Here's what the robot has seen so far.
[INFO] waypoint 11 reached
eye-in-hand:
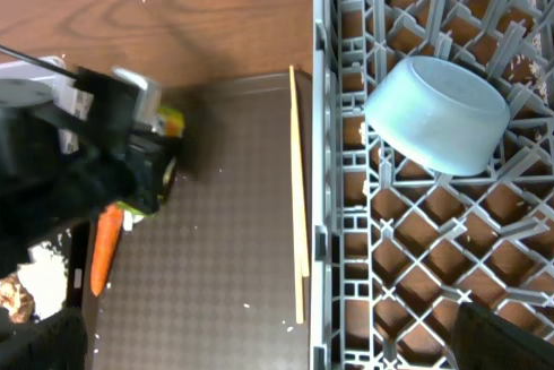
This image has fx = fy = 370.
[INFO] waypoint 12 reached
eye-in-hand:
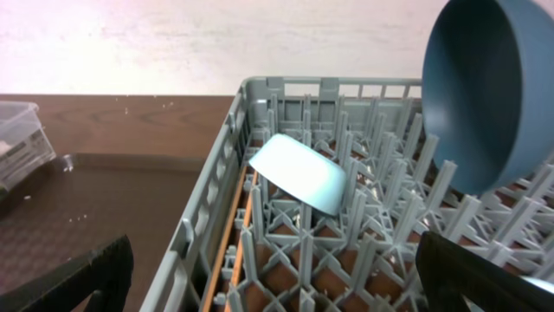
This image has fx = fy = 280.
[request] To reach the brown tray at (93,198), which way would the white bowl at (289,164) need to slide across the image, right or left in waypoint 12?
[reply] left
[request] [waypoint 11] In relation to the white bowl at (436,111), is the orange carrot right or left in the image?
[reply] left
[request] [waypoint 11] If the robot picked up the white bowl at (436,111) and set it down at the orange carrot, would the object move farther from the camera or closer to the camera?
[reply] farther
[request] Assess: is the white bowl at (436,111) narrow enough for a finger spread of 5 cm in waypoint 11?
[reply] no
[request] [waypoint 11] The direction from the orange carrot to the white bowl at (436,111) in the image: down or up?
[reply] up
